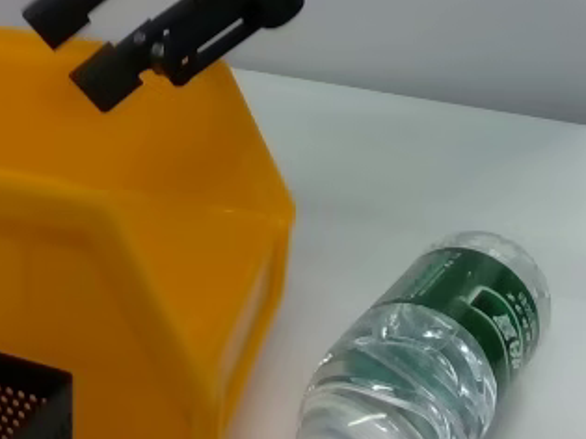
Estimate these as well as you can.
farther from camera: point 54,425 or point 80,106?
Answer:
point 80,106
How far is point 142,203 from where the picture was taken?
Answer:
0.464 m
Depth estimate for point 159,203, please.
Answer:
0.464 m
in the picture how much farther away point 499,438 is than point 397,426
Answer:
0.080 m
